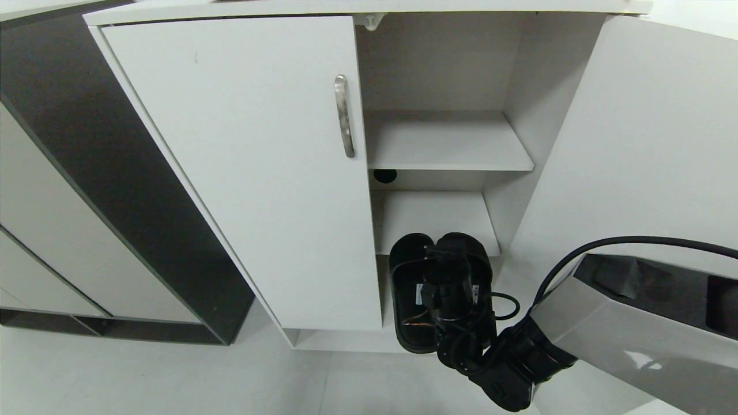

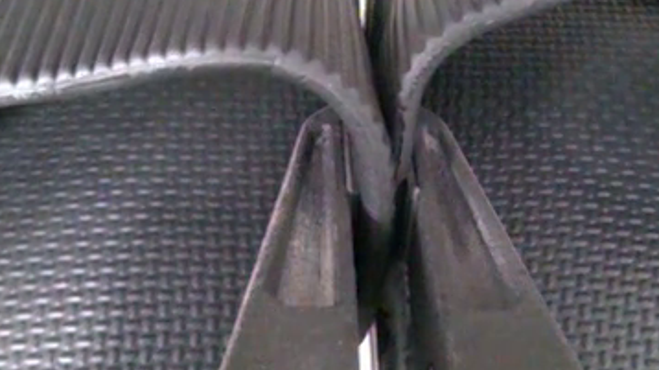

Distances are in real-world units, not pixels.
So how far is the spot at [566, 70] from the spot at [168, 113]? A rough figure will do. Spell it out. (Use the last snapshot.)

eleven centimetres

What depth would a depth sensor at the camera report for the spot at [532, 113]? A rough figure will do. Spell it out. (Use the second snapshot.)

seventeen centimetres

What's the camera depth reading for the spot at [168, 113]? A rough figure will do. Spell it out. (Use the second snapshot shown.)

sixteen centimetres

